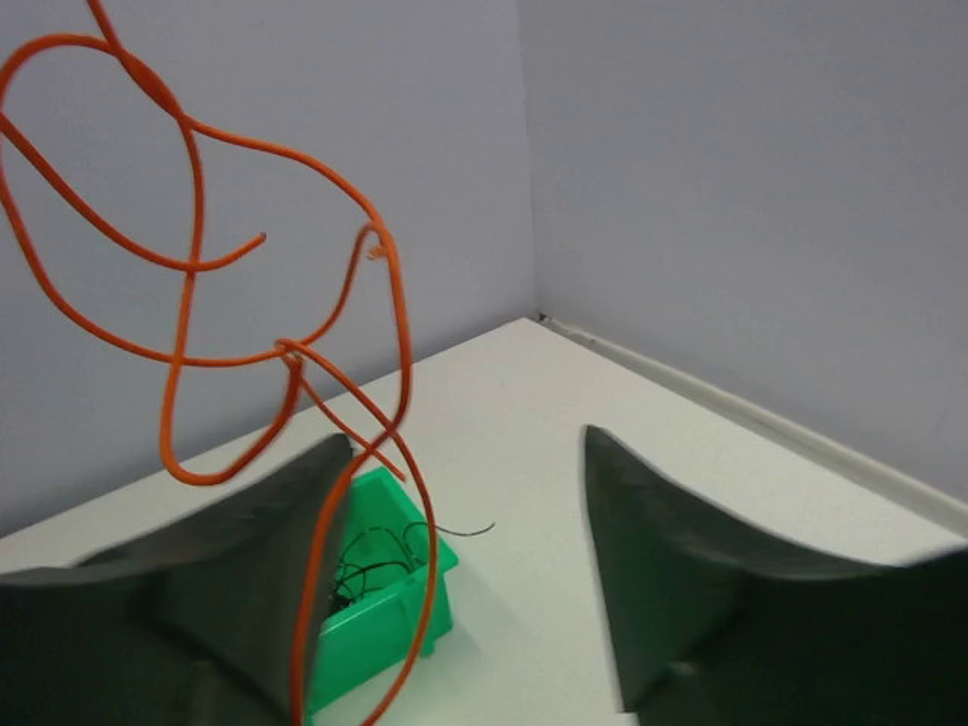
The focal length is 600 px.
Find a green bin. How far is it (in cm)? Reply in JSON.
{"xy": [368, 636], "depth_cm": 37.9}
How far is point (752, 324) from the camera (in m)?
0.607
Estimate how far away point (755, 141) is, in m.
0.526
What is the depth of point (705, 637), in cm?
6.8
